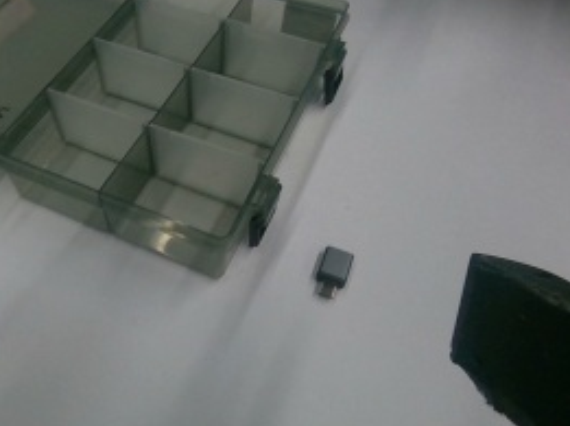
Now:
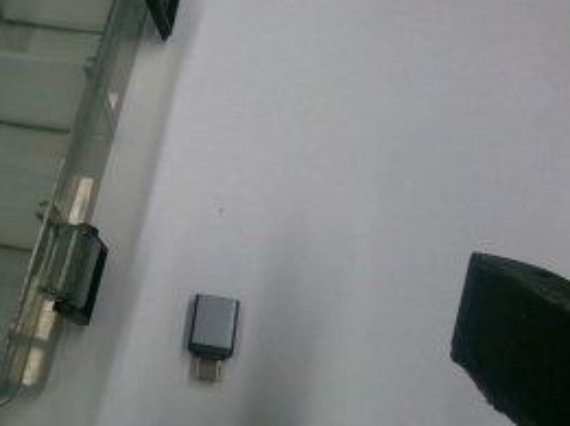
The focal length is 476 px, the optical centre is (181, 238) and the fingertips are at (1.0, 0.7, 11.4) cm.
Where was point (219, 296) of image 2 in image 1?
[341, 250]
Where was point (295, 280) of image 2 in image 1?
[390, 255]
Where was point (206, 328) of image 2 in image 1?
[330, 266]
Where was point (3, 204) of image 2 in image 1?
[234, 152]
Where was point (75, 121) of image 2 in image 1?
[282, 127]
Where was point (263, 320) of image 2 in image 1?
[364, 272]
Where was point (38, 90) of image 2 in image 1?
[254, 111]
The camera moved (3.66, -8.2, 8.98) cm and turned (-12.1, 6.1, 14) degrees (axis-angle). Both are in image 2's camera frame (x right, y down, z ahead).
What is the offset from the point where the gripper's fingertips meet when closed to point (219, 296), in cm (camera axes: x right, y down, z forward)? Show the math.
Match in image 1: (341, 250)
Lens distortion: small
With the camera's turn undone = (341, 250) rotated by (12.1, -6.1, -14) degrees = (276, 117)
Parallax in y = 117 − 296 = -179 px
Pixels from centre = 117 − 238 = -121 px
Depth = (focal length × move down − pixels from centre × move ahead) ÷ parallax = (476 × (-8.2) − (-121) × 8.98) ÷ (-179) = (-3903.2 − (-1086.58)) ÷ (-179) = -2816.62 ÷ (-179) = 15.7 cm
Right of the camera = (x − centre x) × depth ÷ focal length = (219 − 181) × 15.7 ÷ 476 = 1.3 cm
Down from the camera = (y − centre y) × depth ÷ focal length = (296 − 238) × 15.7 ÷ 476 = 1.9 cm
Offset = (right, down, depth) − fingertips = (1.3, 1.9, 15.7) − (1.0, 0.7, 11.4) = (0.3, 1.2, 4.3) cm
Between the fingers? no
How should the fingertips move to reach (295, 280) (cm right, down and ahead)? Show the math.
Match in image 1: (390, 255)
Lens distortion: small
With the camera's turn undone = (390, 255) rotated by (12.1, -6.1, -14) degrees = (323, 111)
Parallax in y = 111 − 280 = -169 px
Pixels from centre = 111 − 238 = -127 px
Depth = (focal length × move down − pixels from centre × move ahead) ÷ parallax = (476 × (-8.2) − (-127) × 8.98) ÷ (-169) = (-3903.2 − (-1140.46)) ÷ (-169) = -2762.74 ÷ (-169) = 16.3 cm
Right of the camera = (x − centre x) × depth ÷ focal length = (295 − 181) × 16.3 ÷ 476 = 3.9 cm
Down from the camera = (y − centre y) × depth ÷ focal length = (280 − 238) × 16.3 ÷ 476 = 1.4 cm
Offset = (right, down, depth) − fingertips = (3.9, 1.4, 16.3) − (1.0, 0.7, 11.4) = (2.9, 0.7, 4.9) cm
Between the fingers? no
